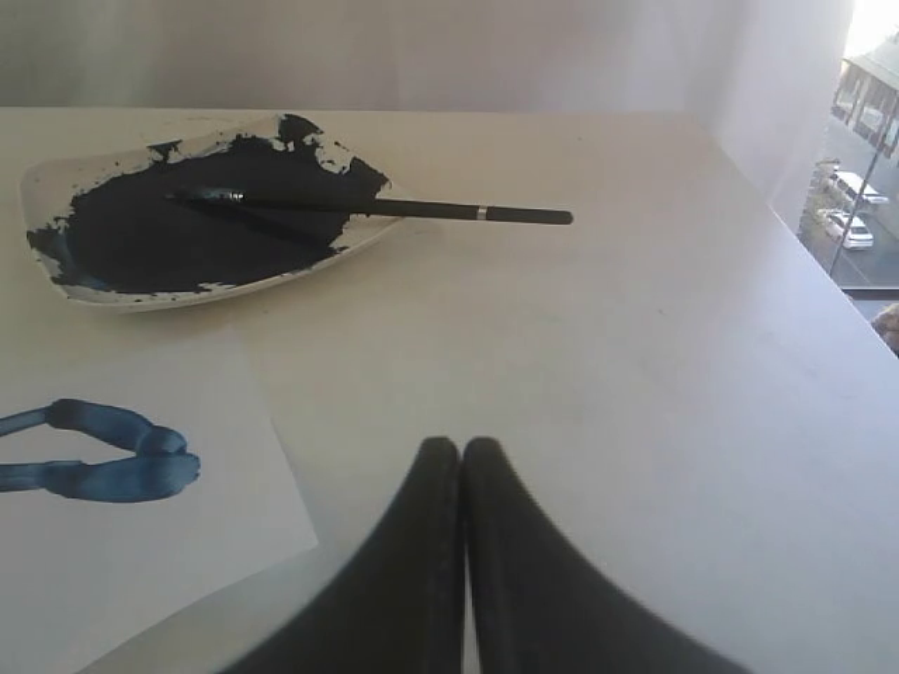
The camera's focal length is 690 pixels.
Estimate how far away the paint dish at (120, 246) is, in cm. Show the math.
Physical span ≈ 24.8 cm
Opposite edges: (34, 251), (387, 178)
Span in the image = √((387 - 34)² + (251 - 178)²) = 360 px
Distance = focal length · physical span / span in the image = 690 · 24.8 / 360 = 47.5 cm
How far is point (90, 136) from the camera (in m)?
0.653
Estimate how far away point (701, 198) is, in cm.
57.5
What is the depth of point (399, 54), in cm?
76.9
